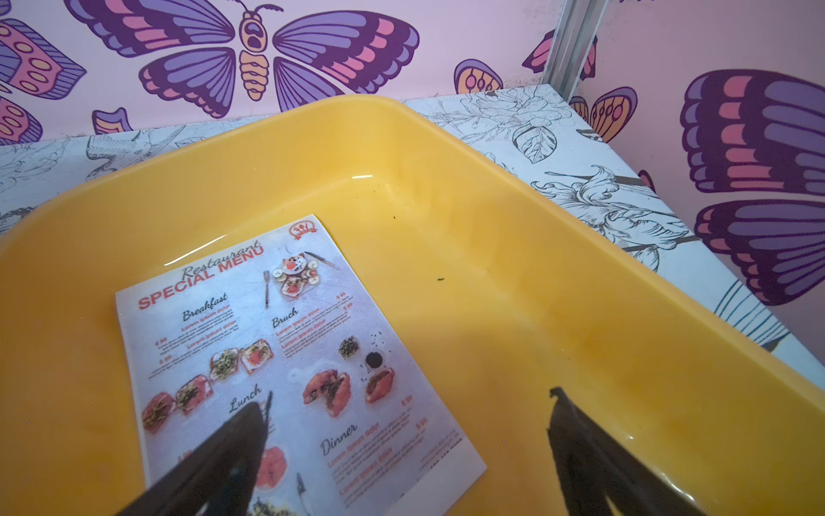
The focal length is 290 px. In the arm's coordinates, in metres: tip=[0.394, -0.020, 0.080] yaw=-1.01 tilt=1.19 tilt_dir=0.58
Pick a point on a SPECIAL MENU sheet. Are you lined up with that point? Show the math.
SPECIAL MENU sheet: at (285, 357)
Going straight down, the gripper lands at: (411, 456)
Error right in the image ~ -0.075 m
Error up in the image ~ 0.046 m
Image right, in the arm's axes = (cos(yaw), sin(yaw)) = (cos(-1.01), sin(-1.01)) = (0.532, -0.847)
Image up, in the arm's axes = (-sin(yaw), cos(yaw)) = (0.847, 0.532)
Move = error right * image right + error up * image up = -0.075 * (0.532, -0.847) + 0.046 * (0.847, 0.532) = (-0.001, 0.088) m
Goal = tip + move = (0.394, -0.020) + (-0.001, 0.088) = (0.393, 0.068) m
Distance to move = sqrt((-0.001)**2 + 0.088**2) = 0.088 m
Lined up (within 0.02 m)? 0.088 >= 0.02, so no
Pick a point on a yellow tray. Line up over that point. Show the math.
Yellow tray: at (446, 197)
Going straight down, the gripper lands at: (411, 456)
Error right in the image ~ 0.028 m
Error up in the image ~ 0.149 m
Image right, in the arm's axes = (cos(yaw), sin(yaw)) = (cos(-1.01), sin(-1.01)) = (0.532, -0.847)
Image up, in the arm's axes = (-sin(yaw), cos(yaw)) = (0.847, 0.532)
Move = error right * image right + error up * image up = 0.028 * (0.532, -0.847) + 0.149 * (0.847, 0.532) = (0.141, 0.056) m
Goal = tip + move = (0.394, -0.020) + (0.141, 0.056) = (0.535, 0.036) m
Distance to move = sqrt(0.141**2 + 0.056**2) = 0.152 m
Lined up already (within 0.02 m)? 0.152 >= 0.02, so no
